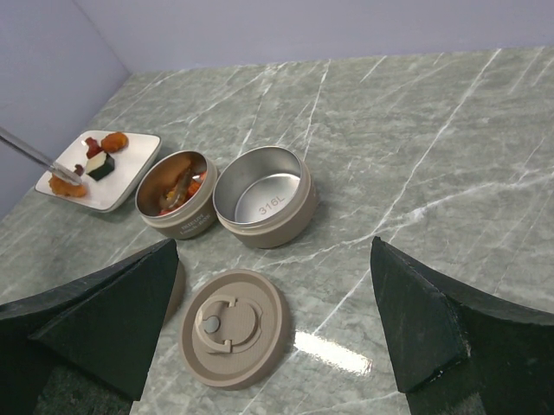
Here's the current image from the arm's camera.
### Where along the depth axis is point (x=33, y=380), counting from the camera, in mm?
Seen from the camera, point (x=33, y=380) lies at a depth of 66 mm.

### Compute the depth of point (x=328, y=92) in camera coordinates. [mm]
Point (x=328, y=92) lies at roughly 515 mm from the camera.

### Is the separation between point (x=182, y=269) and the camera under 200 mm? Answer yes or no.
no

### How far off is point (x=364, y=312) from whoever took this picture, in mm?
Relative to the camera, point (x=364, y=312) sits at a depth of 313 mm.

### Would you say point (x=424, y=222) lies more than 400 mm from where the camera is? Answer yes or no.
no

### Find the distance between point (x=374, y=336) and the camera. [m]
Point (x=374, y=336) is at a depth of 0.298 m.

